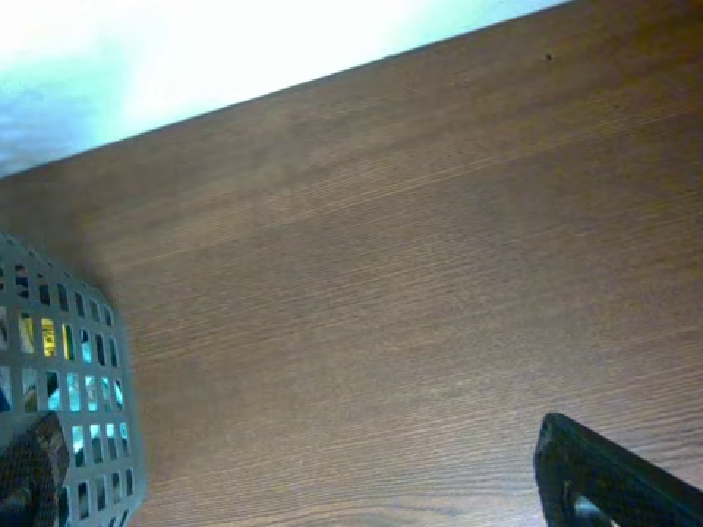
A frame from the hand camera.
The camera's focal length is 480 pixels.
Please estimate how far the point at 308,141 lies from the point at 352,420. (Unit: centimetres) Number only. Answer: 27.1
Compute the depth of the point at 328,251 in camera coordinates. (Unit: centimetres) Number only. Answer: 44.7
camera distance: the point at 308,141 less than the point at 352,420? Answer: no
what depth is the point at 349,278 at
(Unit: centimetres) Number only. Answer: 43.8
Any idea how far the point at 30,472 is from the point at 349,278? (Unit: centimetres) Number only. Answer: 36.6
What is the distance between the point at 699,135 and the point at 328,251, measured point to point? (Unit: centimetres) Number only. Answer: 34.4
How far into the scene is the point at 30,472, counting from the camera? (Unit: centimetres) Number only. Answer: 7.7
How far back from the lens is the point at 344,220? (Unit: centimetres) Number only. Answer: 45.4
